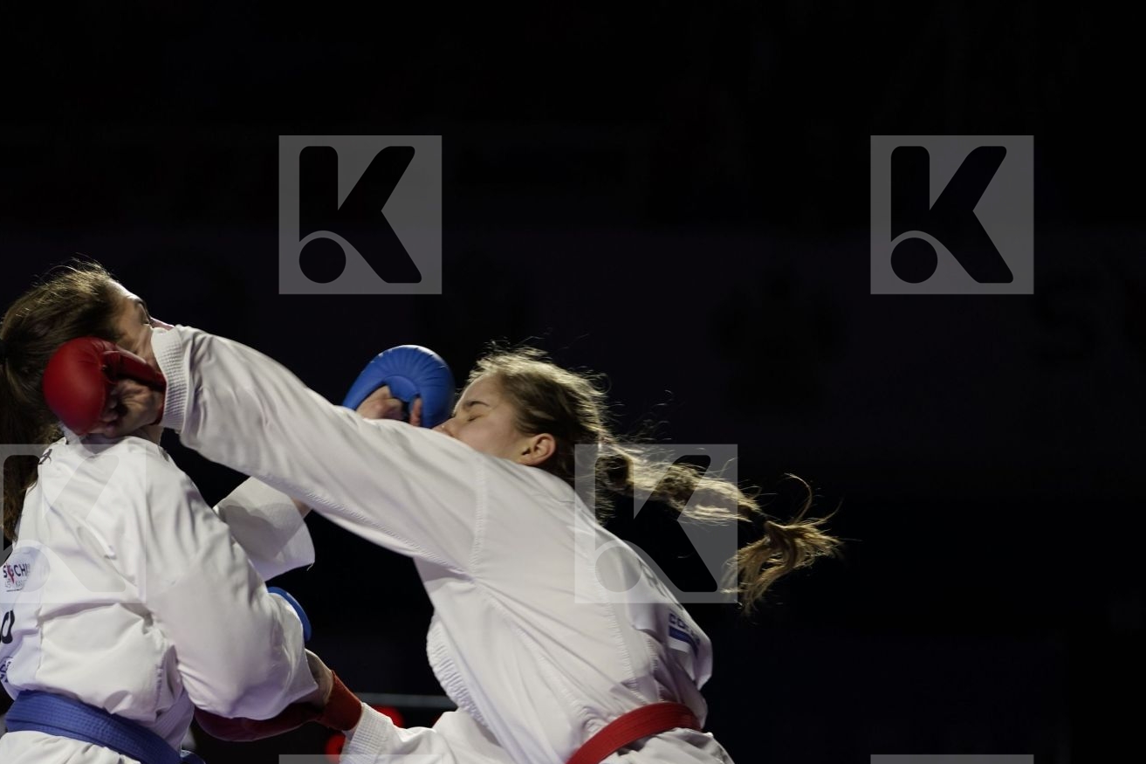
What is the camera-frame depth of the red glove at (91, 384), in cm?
882.0
